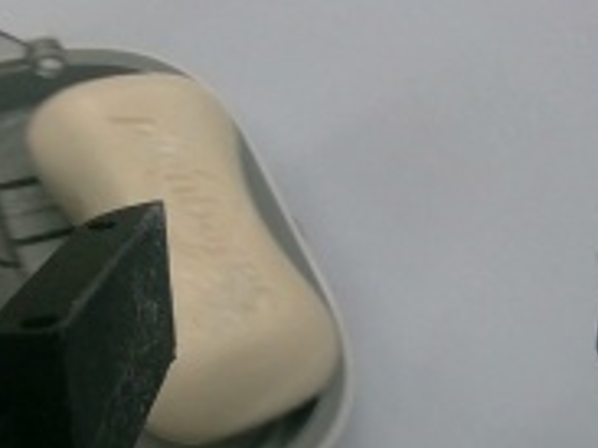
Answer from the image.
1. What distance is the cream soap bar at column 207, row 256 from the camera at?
Around 6.6 in.
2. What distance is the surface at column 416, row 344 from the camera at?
Around 8.1 in.
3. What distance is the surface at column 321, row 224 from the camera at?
Around 8.7 in.
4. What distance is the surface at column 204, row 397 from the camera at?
Around 6.2 in.
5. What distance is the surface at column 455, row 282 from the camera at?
Around 8.4 in.
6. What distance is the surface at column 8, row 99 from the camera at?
Around 7.7 in.
